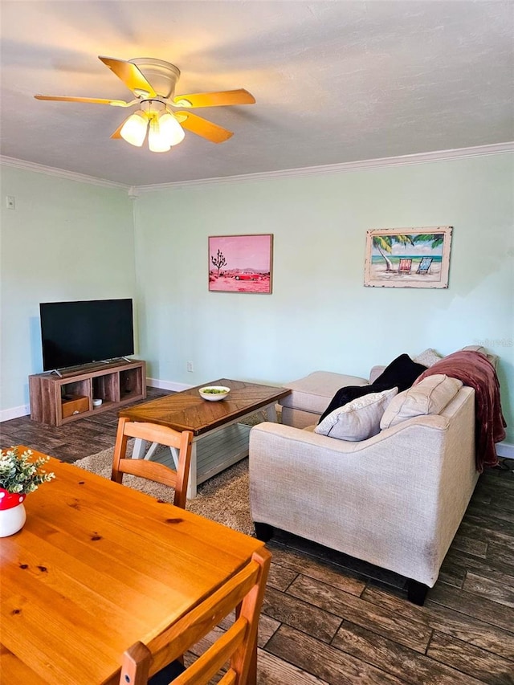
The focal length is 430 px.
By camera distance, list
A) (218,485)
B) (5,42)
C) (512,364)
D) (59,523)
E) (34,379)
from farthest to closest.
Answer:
(34,379) → (512,364) → (218,485) → (5,42) → (59,523)

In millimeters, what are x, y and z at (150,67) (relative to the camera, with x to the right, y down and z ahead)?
(-528, -1363, 2156)

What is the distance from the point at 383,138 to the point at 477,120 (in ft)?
2.13

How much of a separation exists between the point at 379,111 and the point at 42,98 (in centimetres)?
195

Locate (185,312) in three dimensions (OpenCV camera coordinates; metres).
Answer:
(-0.88, -0.36, 5.30)

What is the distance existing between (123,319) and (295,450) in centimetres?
338

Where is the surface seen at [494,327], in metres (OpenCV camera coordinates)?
(1.94, -0.12, 3.56)

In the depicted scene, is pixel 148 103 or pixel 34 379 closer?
pixel 148 103

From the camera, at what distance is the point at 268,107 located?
270cm

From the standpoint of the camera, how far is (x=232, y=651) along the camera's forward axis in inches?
31.1

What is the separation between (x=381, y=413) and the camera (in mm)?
2238

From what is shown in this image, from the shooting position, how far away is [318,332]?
4.40 m

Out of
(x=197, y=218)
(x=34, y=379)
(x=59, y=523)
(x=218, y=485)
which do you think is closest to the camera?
(x=59, y=523)

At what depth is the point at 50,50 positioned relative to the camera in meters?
2.04

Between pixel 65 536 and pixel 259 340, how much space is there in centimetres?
371

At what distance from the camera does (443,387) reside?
84.5 inches

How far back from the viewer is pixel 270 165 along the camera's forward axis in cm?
415

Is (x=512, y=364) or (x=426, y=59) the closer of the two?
(x=426, y=59)

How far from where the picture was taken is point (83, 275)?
16.1 ft

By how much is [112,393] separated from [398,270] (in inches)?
128

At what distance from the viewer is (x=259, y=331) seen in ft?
15.7

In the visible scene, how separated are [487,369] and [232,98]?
87.9 inches

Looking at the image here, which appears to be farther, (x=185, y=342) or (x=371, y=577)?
(x=185, y=342)
